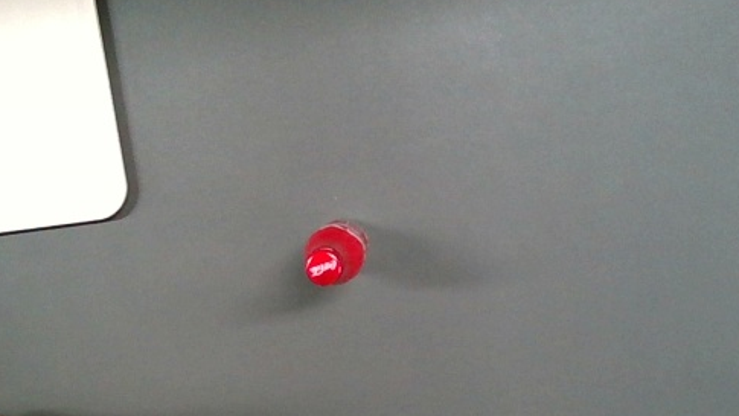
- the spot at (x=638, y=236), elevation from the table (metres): 0.000
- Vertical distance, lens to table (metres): 0.603
